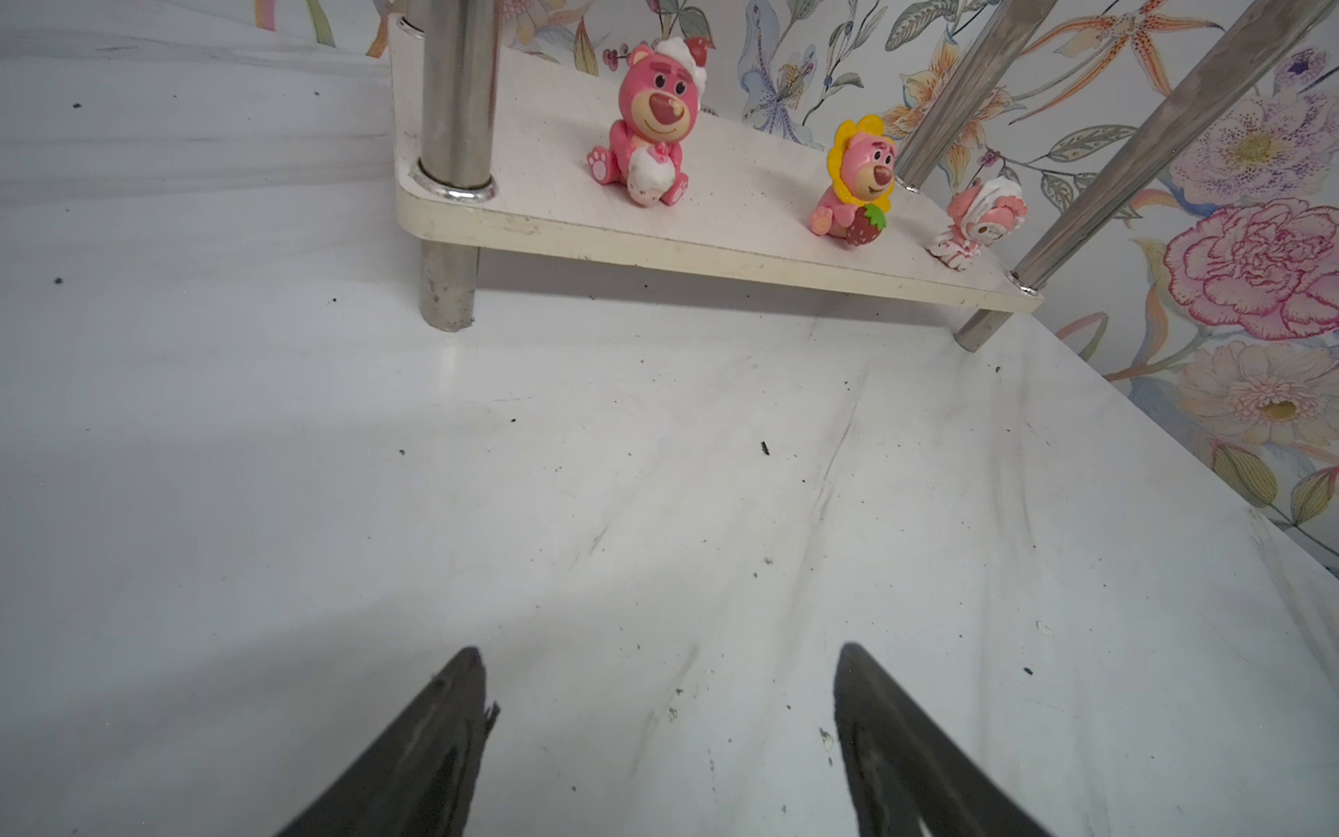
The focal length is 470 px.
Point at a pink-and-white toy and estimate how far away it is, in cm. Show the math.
Pixel: (987, 210)
Endpoints: (955, 196), (993, 241)
Apparent span = sqrt((993 - 955)^2 + (241 - 196)^2) = 59 px
True span: about 4.3 cm
Depth = focal length * true span / apparent span = 470 * 4.3 / 59 = 34.3 cm
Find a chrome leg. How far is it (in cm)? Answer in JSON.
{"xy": [448, 141], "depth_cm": 16.9}
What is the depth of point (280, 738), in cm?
11.8
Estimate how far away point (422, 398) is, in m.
0.195
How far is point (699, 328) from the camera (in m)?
0.304
